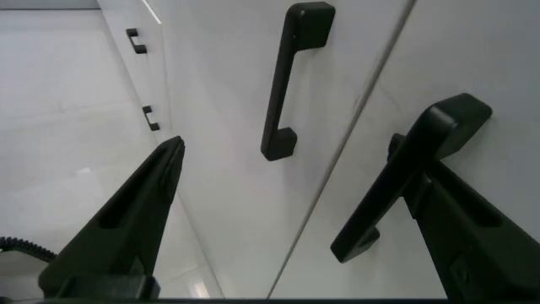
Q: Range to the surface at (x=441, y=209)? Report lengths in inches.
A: approx. 3.3 in
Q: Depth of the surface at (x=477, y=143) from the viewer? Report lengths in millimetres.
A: approx. 89 mm
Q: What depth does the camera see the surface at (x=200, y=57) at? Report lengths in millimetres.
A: approx. 311 mm
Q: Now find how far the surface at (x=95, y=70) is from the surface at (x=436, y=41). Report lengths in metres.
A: approx. 1.431 m
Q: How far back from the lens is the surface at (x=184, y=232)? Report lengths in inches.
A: approx. 29.5 in
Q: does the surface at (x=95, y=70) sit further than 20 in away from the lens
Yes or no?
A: yes
